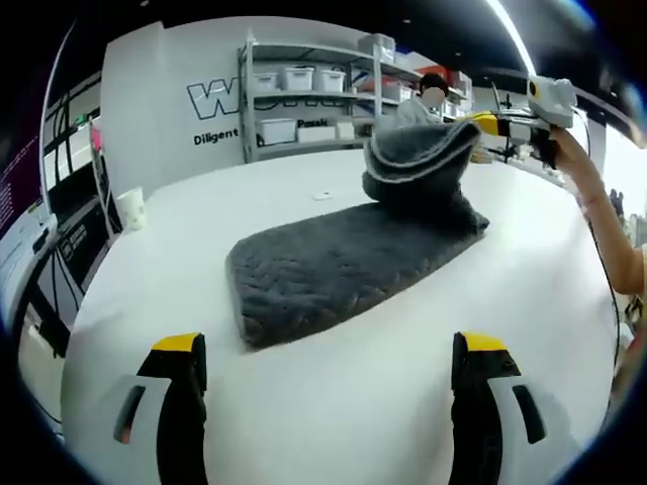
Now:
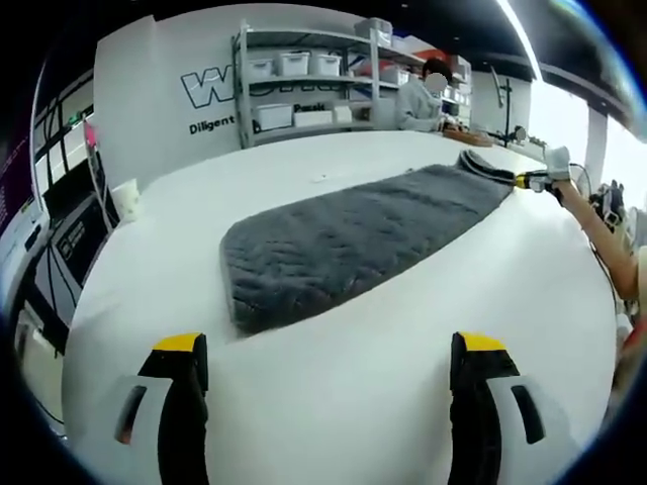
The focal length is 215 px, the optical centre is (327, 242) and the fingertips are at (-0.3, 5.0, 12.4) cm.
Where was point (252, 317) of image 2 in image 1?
[260, 333]
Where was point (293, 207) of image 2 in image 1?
[299, 225]
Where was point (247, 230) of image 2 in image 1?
[253, 247]
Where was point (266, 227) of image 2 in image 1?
[272, 245]
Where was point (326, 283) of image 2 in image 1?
[330, 301]
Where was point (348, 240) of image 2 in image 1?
[352, 259]
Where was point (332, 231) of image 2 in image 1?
[337, 250]
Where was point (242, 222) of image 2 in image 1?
[248, 239]
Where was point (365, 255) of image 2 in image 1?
[369, 273]
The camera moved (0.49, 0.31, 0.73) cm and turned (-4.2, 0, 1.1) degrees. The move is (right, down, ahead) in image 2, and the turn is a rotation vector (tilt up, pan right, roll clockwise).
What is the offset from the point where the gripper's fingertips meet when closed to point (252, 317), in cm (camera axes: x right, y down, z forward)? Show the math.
Match in image 1: (260, 333)
Lens distortion: too large to triangulate
Depth ≈ 14.0 cm
Right of the camera ≈ -5.3 cm
Down from the camera ≈ 5.4 cm
Offset = (right, down, depth) − fingertips = (-5.3, 5.4, 14.0) − (-0.3, 5.0, 12.4) = (-5.0, 0.4, 1.6) cm
Between the fingers? no
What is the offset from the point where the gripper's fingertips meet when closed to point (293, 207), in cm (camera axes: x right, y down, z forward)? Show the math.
Match in image 1: (299, 225)
Lens distortion: small
Without the rotation = (299, 225) rotated by (4.2, 0, -1.1) degrees = (298, 210)
Disparity in x = 298 − 293 = 5 px, too small to triangulate
Depth ≈ 27.9 cm
Right of the camera = (x − centre x) × depth / focal length = (293 − 327) × 27.9 / 215 = -4.4 cm
Down from the camera = (y − centre y) × depth / focal length = (207 − 242) × 27.9 / 215 = -4.5 cm
Offset = (right, down, depth) − fingertips = (-4.4, -4.5, 27.9) − (-0.3, 5.0, 12.4) = (-4.1, -9.5, 15.5) cm
Between the fingers? no
